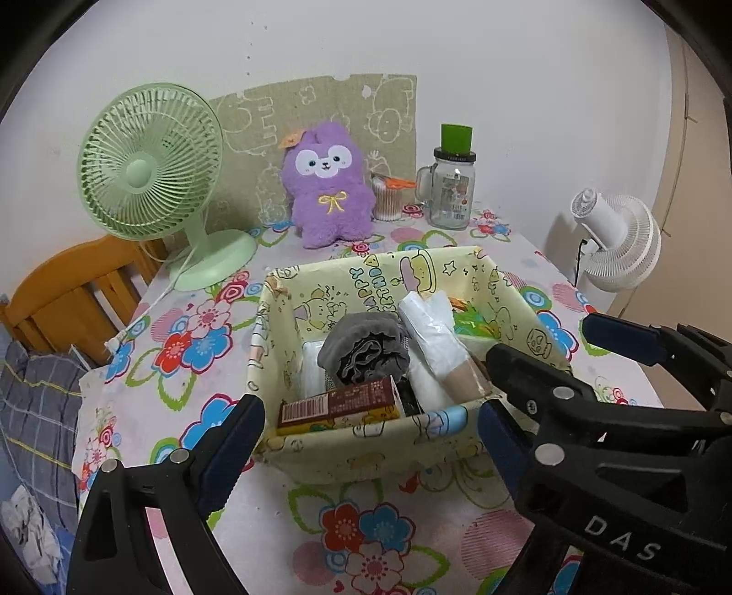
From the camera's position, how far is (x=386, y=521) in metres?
0.17

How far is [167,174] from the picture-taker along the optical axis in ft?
0.76

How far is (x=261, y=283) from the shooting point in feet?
1.25

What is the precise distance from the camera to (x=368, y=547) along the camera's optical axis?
0.15 metres

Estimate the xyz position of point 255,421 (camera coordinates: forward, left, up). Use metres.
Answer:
(0.100, 0.045, -0.040)

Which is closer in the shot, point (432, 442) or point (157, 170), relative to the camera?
point (432, 442)

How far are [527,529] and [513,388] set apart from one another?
16.5 centimetres

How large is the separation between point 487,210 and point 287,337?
1.677 ft

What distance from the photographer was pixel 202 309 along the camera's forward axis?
35.0cm

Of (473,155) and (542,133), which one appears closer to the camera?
(473,155)

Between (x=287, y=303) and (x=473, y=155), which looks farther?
(x=473, y=155)

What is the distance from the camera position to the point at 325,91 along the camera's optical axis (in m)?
0.37

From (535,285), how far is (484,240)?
131 millimetres

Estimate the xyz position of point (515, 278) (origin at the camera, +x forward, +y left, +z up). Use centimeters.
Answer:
(36.6, -21.3, 6.1)

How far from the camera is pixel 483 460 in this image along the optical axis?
19.7cm

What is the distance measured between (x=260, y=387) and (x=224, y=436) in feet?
0.23

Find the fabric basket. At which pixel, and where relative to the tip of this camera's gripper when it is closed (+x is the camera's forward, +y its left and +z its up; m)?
(366,446), offset (-0.007, 0.001, -0.025)

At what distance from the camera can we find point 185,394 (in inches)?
9.86
